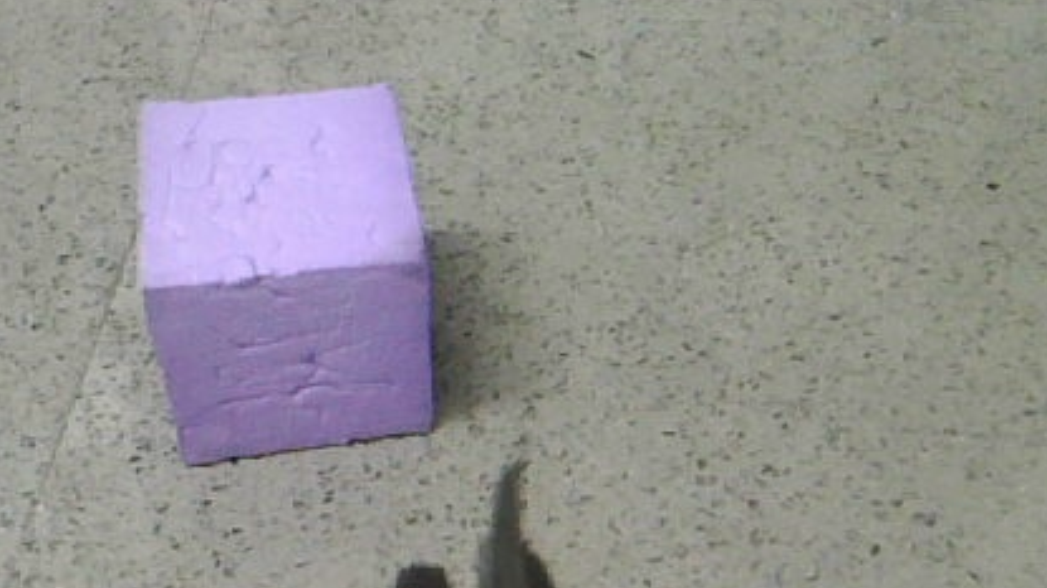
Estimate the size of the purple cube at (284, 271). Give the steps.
Physical size ≈ 8.1 cm
Edge pixels: (260, 98), (310, 446)
Apparent size = sqrt((310 - 260)^2 + (446 - 98)^2) = 352 px
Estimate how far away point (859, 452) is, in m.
0.291
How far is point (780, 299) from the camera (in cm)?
32.5
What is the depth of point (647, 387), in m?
0.305
